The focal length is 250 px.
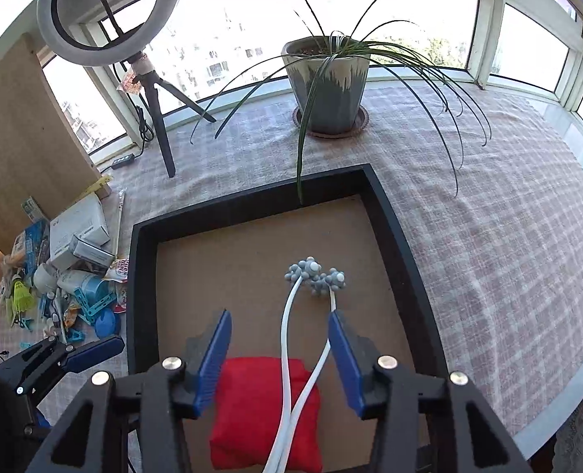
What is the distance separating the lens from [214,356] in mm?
82

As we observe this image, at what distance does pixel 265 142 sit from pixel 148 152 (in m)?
0.254

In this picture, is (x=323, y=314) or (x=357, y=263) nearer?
(x=323, y=314)

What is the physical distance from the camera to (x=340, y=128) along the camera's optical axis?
0.377 m

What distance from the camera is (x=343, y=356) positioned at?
85 mm

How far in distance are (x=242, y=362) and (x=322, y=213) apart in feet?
0.656

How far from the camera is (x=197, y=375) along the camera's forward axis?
2.65 inches

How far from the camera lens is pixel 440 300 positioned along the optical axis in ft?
0.819

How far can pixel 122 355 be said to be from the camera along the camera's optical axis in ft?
0.842

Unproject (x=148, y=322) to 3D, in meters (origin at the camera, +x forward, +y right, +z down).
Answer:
(0.258, -0.171, 0.102)

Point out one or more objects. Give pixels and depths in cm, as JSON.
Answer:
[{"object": "tripod", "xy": [151, 97], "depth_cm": 31.3}, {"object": "black tray", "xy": [253, 199], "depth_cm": 29.9}, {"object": "potted plant", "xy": [328, 85], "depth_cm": 29.8}, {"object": "red cushion", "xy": [243, 403], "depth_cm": 18.4}]

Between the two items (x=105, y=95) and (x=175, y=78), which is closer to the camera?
(x=105, y=95)

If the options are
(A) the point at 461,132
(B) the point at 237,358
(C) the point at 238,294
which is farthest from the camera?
(A) the point at 461,132

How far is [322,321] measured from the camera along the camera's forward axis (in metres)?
0.257

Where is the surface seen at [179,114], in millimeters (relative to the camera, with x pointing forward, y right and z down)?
(468, -239, -270)

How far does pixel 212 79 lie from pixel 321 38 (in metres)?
0.246

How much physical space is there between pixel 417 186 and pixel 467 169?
0.118 metres

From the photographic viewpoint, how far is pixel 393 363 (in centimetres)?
7.3
